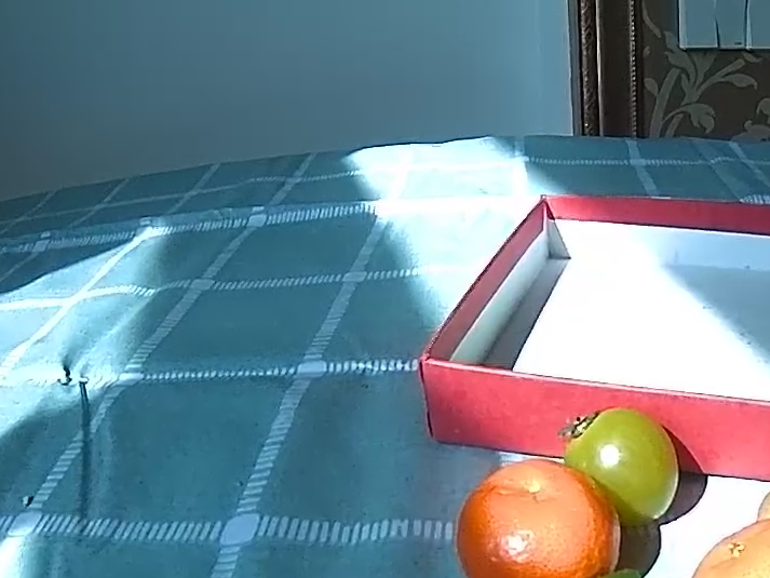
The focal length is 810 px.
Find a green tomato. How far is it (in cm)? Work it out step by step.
Pixel: (620, 451)
Endpoints: (587, 417), (670, 506)
Apparent span = sqrt((670 - 587)^2 + (506 - 417)^2) = 122 px
True span ≈ 3.7 cm
Depth = focal length * true span / apparent span = 810 * 3.7 / 122 = 24.6 cm
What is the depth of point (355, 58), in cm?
81.8
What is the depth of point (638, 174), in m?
0.57
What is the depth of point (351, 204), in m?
0.54
